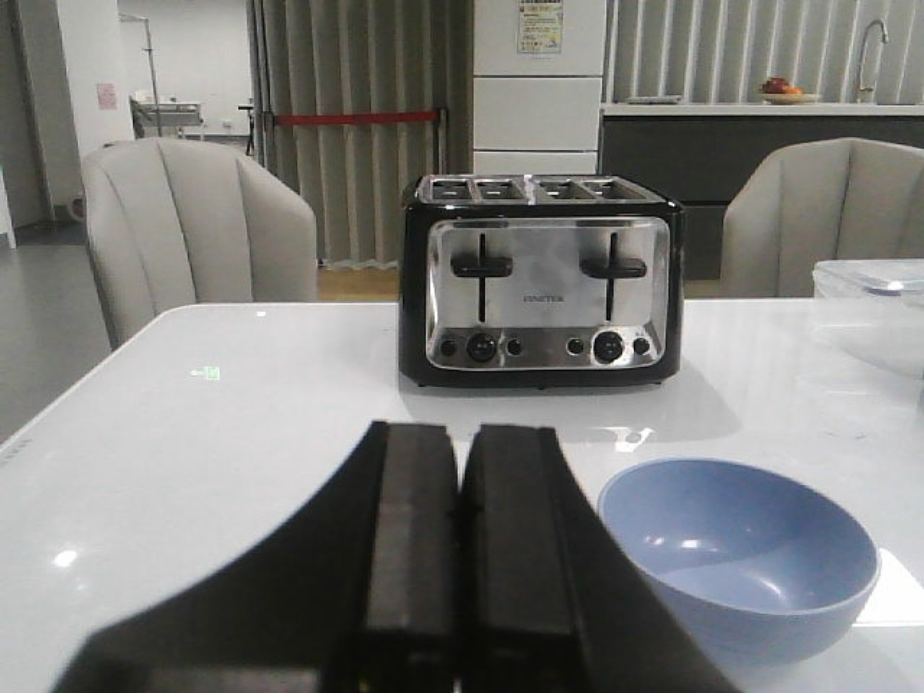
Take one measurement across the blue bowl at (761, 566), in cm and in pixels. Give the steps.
Actual size ≈ 13.1 cm
Edge pixels: (669, 459), (831, 644)
Size in the image = √((831 − 669)² + (644 − 459)²) = 246 px
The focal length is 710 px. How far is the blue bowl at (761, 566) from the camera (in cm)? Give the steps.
Distance = focal length × actual size ÷ size in the image = 710 × 13.1 ÷ 246 = 37.8 cm
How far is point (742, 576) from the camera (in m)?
0.40
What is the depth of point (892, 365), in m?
0.71
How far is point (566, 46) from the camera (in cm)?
333.8
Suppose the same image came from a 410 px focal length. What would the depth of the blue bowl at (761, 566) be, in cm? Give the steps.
Distance = focal length × actual size ÷ size in the image = 410 × 13.1 ÷ 246 = 21.8 cm
